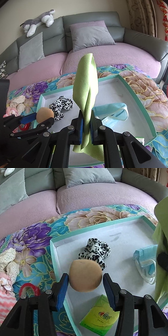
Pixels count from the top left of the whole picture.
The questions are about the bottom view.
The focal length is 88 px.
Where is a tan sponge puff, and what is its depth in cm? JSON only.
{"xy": [85, 277], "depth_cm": 10.9}
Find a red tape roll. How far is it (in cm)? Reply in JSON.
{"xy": [30, 289], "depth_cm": 15.3}
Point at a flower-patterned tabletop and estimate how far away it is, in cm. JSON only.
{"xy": [31, 240], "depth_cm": 22.4}
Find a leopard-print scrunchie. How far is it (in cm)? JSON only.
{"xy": [95, 252], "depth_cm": 14.1}
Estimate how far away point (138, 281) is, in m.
0.149
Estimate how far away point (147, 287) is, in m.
0.139
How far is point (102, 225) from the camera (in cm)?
20.3
